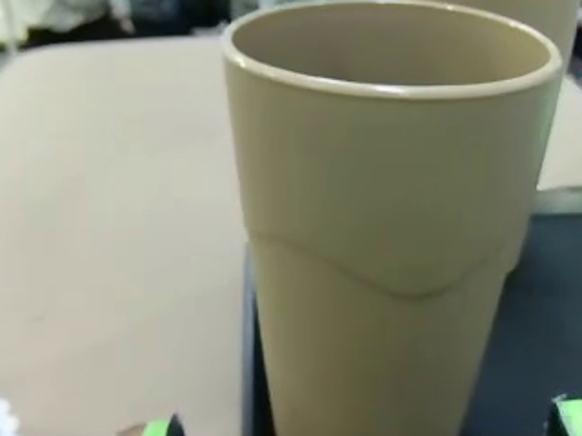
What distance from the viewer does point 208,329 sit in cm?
31.0

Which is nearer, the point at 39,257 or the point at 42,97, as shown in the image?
the point at 39,257

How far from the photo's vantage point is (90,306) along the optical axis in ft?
1.065

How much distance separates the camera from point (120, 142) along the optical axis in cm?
49.7

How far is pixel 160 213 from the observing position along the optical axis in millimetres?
403

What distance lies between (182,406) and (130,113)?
0.335m

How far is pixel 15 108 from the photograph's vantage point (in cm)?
57.2

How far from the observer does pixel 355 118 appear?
13.0 centimetres

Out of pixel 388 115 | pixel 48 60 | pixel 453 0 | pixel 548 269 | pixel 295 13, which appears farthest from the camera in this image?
pixel 48 60

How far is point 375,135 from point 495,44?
0.074 meters

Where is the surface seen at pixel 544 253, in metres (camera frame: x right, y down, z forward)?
(0.141, 0.020, 0.350)

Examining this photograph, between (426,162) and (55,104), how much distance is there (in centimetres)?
51.3

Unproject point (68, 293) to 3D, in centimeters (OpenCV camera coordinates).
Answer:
(-11.7, 4.0, 33.5)

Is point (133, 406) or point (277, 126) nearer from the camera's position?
point (277, 126)

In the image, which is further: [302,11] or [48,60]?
[48,60]

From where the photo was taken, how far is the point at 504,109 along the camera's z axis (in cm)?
13.2

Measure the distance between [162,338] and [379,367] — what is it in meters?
0.158

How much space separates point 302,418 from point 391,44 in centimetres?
11.9

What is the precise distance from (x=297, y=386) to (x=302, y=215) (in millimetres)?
63

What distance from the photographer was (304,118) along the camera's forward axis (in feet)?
0.443

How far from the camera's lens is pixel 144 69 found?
65.0 centimetres

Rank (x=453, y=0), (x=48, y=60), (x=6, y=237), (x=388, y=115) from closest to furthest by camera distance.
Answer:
(x=388, y=115)
(x=453, y=0)
(x=6, y=237)
(x=48, y=60)

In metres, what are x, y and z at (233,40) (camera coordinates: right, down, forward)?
(-0.015, -0.046, 0.168)
